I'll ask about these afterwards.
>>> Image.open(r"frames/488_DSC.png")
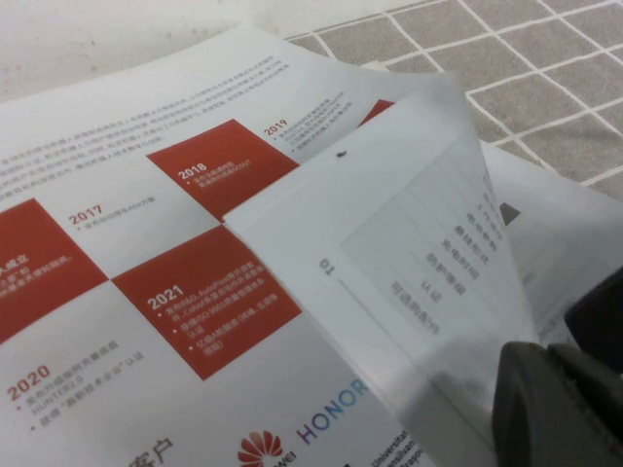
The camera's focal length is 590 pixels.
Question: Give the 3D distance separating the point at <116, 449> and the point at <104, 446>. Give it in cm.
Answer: 0.3

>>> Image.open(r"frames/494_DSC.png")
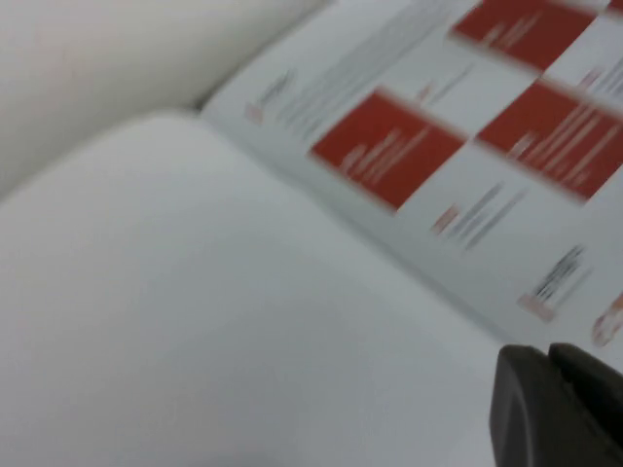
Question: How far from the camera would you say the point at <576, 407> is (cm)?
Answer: 8.6

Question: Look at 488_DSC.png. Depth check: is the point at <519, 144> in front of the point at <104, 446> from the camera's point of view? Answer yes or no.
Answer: no

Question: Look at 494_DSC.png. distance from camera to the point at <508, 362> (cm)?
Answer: 10.5

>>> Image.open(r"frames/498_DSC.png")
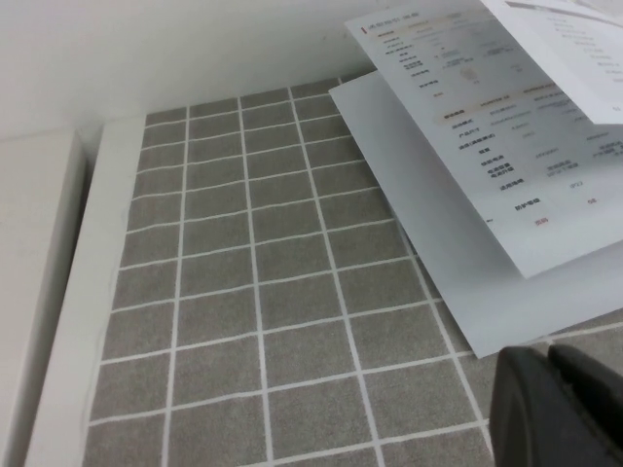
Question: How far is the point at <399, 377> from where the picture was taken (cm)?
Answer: 27.8

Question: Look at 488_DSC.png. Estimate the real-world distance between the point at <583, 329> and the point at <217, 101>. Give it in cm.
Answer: 17.8

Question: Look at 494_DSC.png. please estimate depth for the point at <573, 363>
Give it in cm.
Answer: 10.1

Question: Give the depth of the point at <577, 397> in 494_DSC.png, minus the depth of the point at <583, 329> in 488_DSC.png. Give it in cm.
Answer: -8.8

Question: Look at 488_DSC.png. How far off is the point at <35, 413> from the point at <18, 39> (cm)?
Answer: 17.9

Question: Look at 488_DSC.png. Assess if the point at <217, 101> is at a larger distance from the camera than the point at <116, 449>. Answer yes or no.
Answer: yes

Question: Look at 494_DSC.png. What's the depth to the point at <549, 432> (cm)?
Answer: 7.9

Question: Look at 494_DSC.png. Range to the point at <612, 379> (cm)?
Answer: 9.5

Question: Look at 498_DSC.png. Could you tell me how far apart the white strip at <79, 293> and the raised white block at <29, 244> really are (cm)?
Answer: 7.9

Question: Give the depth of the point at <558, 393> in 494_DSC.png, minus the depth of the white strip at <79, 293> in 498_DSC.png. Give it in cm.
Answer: -27.5

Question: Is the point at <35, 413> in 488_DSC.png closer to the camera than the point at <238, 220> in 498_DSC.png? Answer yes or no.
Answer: yes

